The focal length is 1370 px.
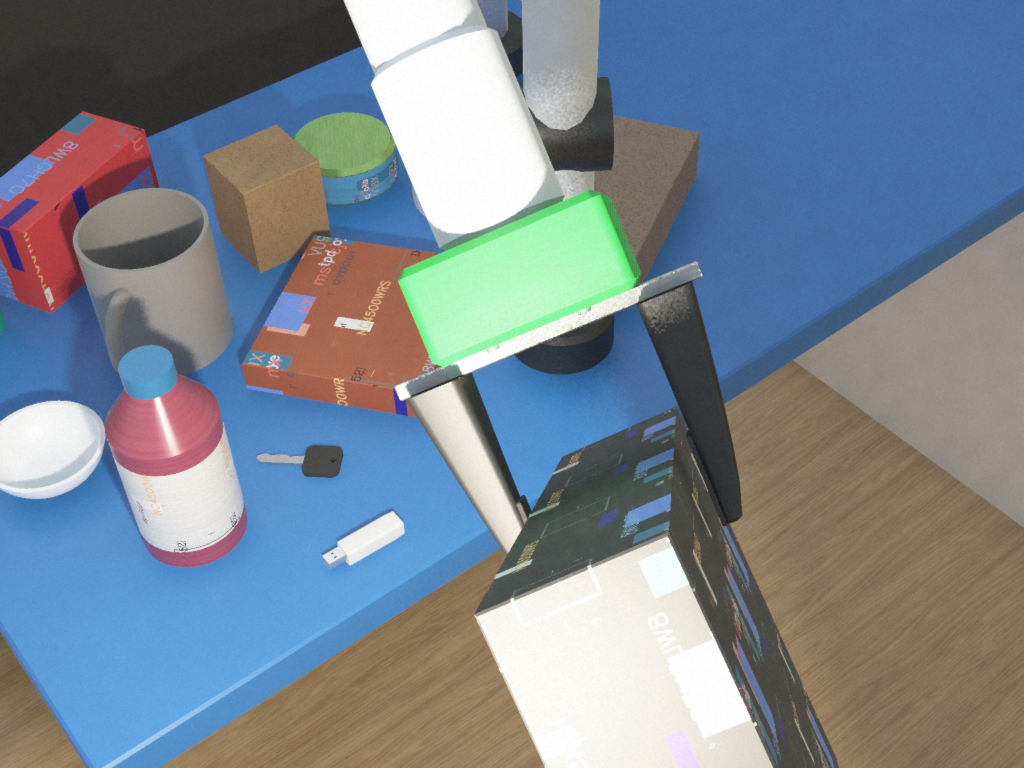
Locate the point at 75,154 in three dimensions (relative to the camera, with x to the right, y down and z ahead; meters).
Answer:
(-0.322, -0.169, 1.013)

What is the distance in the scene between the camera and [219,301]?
37.34 inches

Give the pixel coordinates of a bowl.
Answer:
(49,448)

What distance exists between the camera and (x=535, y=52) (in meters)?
0.770

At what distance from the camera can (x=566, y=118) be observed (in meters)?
0.804

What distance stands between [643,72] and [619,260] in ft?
2.584

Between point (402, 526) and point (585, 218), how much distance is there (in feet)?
1.383

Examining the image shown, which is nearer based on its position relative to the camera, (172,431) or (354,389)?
(172,431)

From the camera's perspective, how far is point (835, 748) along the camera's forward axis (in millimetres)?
1602

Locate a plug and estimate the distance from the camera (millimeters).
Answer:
(365, 541), 831 millimeters

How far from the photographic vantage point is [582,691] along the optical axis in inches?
14.42

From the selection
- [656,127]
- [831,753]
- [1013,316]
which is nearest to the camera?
[831,753]

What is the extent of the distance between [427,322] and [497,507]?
0.073m

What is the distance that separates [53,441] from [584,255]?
1.841ft

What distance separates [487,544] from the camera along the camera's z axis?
862 mm

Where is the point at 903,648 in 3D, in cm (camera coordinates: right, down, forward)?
(48.3, 32.6, 169.5)

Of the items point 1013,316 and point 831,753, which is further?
point 1013,316

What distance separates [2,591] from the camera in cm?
82.8

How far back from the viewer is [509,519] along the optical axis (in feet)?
1.613
